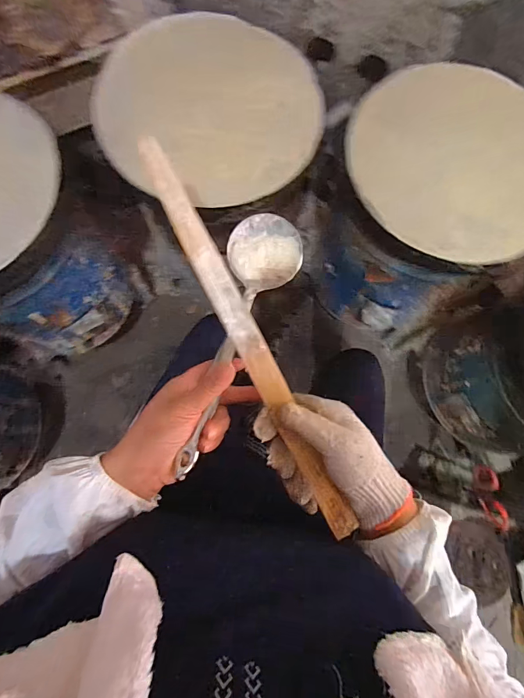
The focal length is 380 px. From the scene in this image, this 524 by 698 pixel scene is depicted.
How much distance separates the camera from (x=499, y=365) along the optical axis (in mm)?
734

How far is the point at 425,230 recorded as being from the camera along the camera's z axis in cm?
62.2

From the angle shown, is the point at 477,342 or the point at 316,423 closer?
the point at 316,423

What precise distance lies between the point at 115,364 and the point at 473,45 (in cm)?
150.3

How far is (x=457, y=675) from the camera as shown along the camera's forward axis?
9.05 inches

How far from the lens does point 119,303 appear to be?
3.369 feet

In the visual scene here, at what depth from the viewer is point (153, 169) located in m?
0.374

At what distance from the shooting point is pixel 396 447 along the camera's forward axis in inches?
51.74

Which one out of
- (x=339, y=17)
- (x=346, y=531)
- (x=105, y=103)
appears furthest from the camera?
(x=339, y=17)

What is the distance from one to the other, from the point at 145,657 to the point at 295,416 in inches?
7.94

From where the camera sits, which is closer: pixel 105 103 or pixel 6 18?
pixel 105 103

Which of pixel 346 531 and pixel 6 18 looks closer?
pixel 346 531

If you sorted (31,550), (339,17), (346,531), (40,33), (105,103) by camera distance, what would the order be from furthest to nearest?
(339,17)
(40,33)
(105,103)
(346,531)
(31,550)

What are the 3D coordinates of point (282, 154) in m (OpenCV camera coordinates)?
(0.034, -0.334, 0.655)

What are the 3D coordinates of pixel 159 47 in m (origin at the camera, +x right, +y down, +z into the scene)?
(-0.200, -0.583, 0.734)

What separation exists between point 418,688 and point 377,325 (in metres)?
0.779

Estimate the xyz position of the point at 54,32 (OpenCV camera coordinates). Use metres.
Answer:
(-0.446, -0.679, 0.810)

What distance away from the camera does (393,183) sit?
0.625 m

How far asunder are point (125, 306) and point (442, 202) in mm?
826

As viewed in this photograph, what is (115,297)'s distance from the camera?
3.236ft

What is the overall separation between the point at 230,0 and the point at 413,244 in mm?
1038

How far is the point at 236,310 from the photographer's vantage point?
1.206 feet

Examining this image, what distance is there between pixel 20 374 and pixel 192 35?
106.4cm
